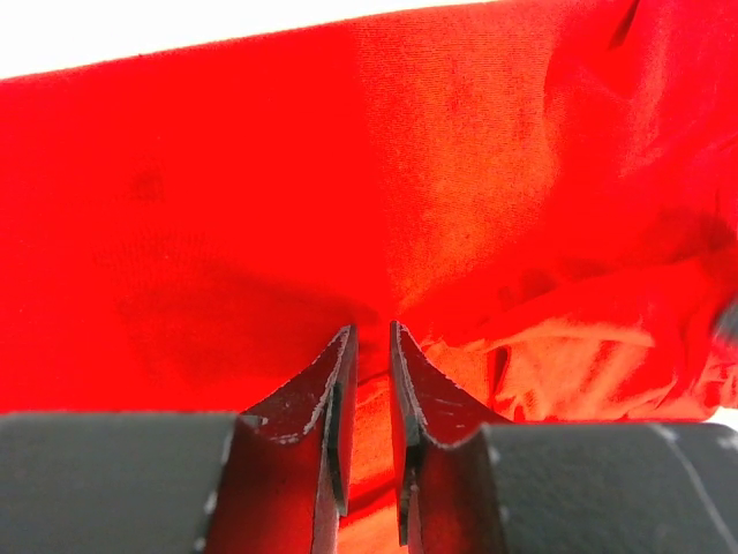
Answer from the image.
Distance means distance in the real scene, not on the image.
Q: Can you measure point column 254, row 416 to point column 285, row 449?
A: 3.8cm
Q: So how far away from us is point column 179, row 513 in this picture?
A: 3.0cm
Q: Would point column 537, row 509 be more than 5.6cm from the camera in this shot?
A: no
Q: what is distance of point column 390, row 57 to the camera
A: 13.3cm
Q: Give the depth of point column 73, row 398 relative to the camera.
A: 11.3cm
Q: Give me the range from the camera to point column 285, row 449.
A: 4.2cm
